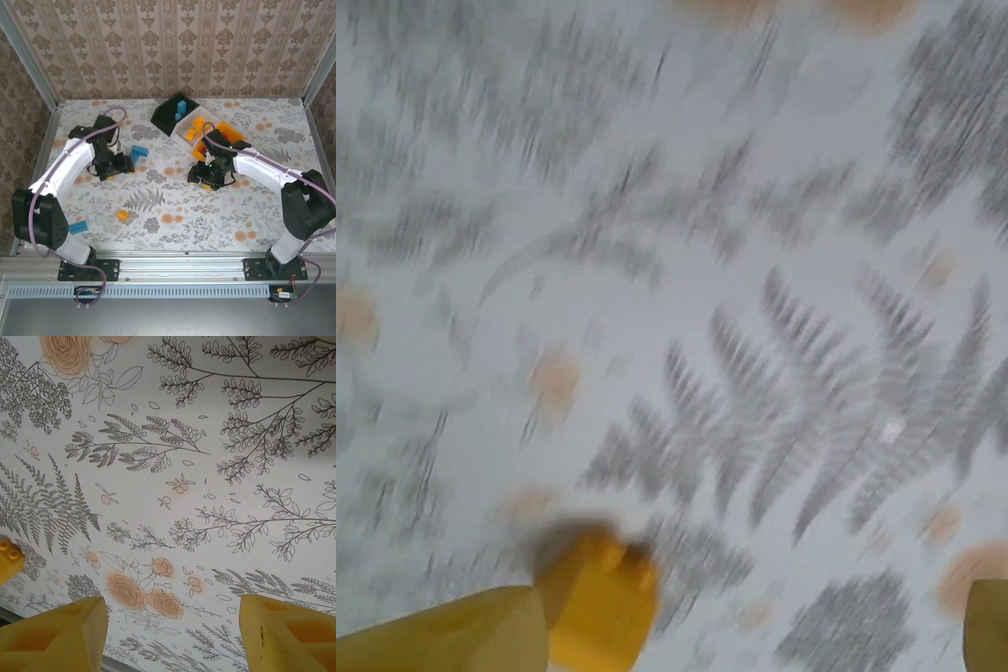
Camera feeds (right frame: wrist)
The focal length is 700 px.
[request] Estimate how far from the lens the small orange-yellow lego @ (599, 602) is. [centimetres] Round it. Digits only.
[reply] 22
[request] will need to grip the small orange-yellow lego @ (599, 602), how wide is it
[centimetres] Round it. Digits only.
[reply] 4
